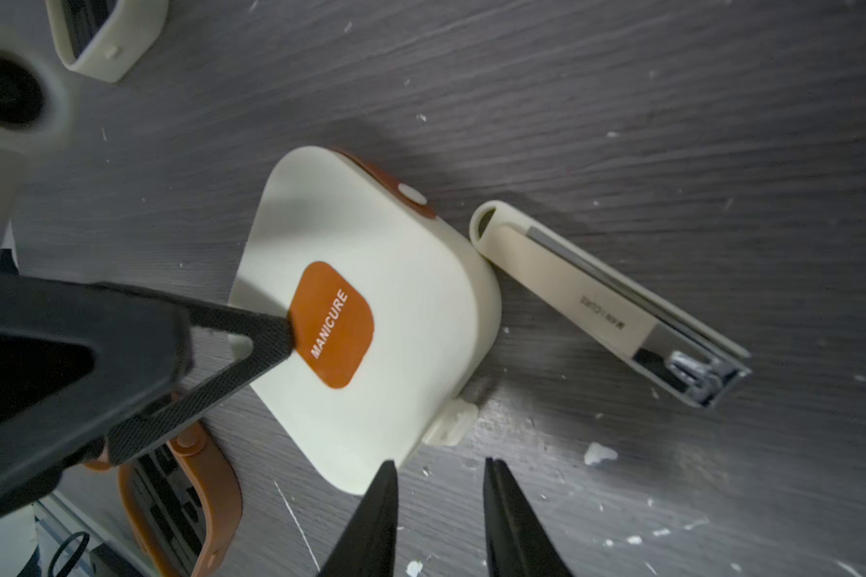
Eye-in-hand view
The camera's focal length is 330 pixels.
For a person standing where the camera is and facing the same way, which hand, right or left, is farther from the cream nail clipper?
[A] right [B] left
B

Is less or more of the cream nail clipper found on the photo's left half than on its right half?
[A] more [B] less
B

